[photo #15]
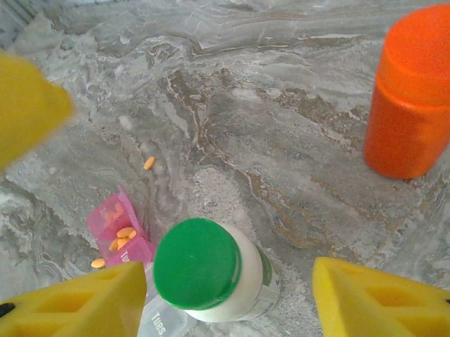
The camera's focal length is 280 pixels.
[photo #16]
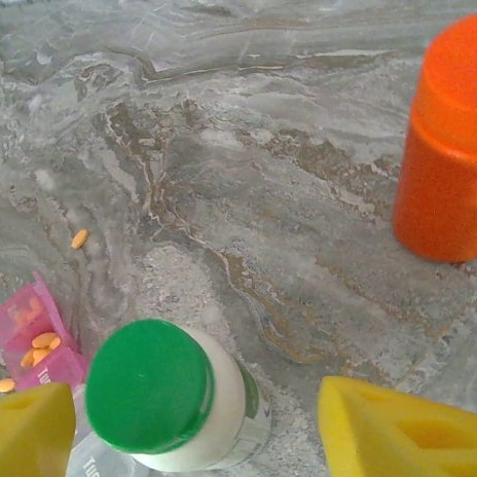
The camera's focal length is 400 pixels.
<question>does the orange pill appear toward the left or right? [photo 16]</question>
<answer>left</answer>
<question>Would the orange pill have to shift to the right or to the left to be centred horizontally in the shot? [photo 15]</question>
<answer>right</answer>
